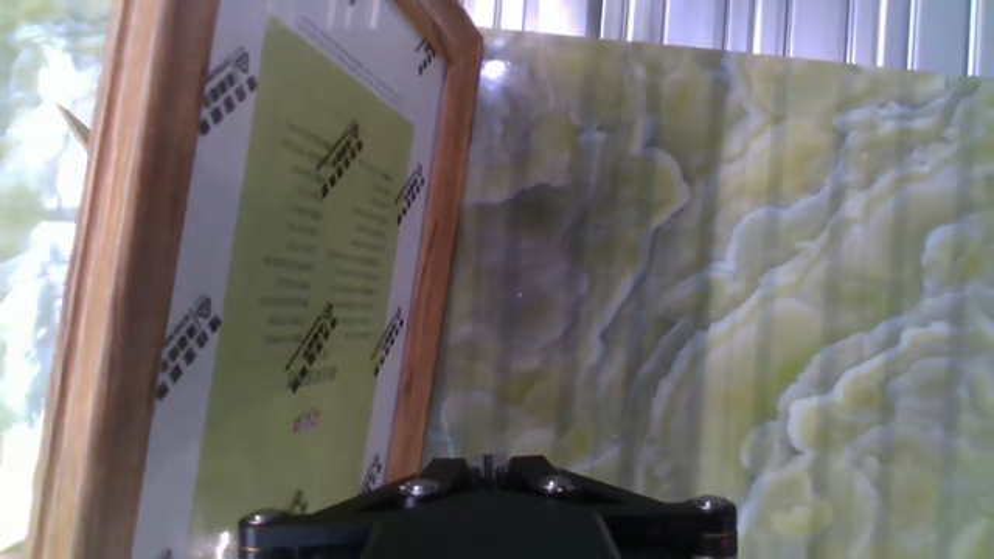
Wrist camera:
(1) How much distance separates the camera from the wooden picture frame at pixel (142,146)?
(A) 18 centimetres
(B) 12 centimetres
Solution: (A) 18 centimetres
